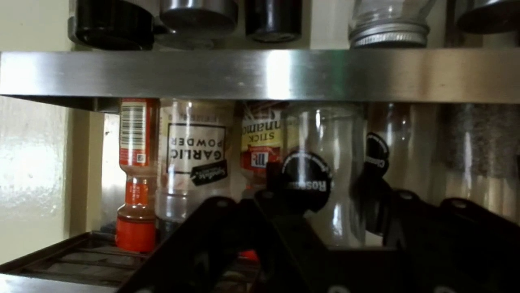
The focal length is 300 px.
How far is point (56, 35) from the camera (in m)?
0.236
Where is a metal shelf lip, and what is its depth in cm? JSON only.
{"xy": [439, 75], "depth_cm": 13.5}
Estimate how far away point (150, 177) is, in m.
0.198
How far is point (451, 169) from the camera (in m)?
0.181
